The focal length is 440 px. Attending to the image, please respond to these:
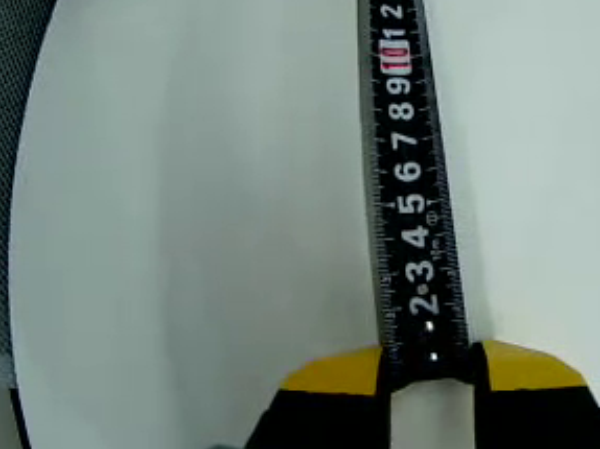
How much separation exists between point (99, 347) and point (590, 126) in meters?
0.21

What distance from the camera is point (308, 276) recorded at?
0.482ft

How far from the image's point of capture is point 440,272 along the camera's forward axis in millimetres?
115

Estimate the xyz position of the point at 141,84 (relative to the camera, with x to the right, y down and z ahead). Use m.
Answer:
(-0.076, -0.058, 0.187)

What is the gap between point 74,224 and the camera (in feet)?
0.62

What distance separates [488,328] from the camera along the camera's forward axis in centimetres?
12.5

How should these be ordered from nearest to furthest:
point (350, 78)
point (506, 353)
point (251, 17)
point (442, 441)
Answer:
point (506, 353) → point (442, 441) → point (350, 78) → point (251, 17)

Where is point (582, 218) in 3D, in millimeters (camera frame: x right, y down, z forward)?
(87, 1, 118)

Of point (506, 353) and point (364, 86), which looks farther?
point (364, 86)

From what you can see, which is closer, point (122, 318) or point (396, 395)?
point (396, 395)

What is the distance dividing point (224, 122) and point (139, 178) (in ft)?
0.15

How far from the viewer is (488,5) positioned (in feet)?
0.45

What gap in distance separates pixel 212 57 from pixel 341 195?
0.08 meters

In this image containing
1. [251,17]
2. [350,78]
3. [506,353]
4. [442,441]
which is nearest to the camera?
[506,353]

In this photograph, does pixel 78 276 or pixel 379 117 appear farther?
pixel 78 276

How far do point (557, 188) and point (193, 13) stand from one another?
0.558 ft

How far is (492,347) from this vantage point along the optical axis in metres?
0.10

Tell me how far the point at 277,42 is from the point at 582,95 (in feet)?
0.39

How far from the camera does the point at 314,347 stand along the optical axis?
0.469 ft

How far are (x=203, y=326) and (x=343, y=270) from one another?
0.06 m

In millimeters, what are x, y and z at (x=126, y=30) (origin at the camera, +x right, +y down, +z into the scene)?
(-95, -90, 199)

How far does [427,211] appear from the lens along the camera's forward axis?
0.389 feet

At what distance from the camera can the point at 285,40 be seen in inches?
6.46
